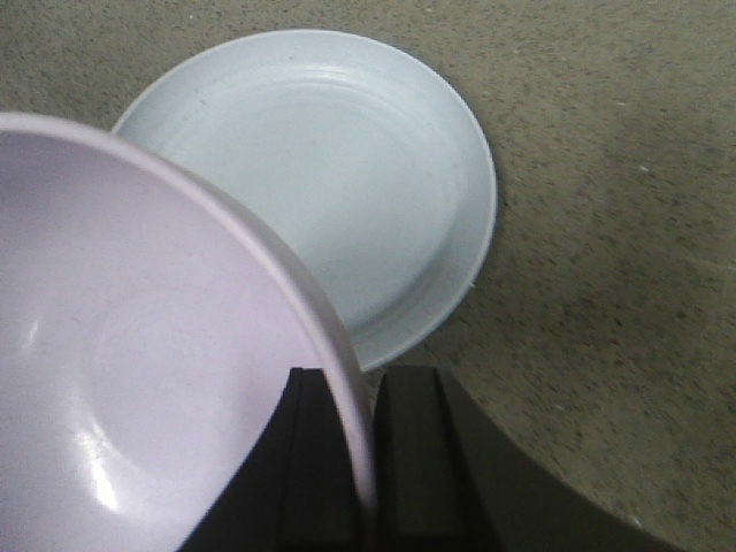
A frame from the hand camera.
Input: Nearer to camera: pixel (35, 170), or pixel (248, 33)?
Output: Pretty sure it's pixel (35, 170).
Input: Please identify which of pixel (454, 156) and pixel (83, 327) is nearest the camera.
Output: The nearer one is pixel (83, 327).
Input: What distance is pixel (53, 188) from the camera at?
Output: Looks like 12.9 cm.
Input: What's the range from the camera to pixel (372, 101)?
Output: Roughly 35.9 cm.
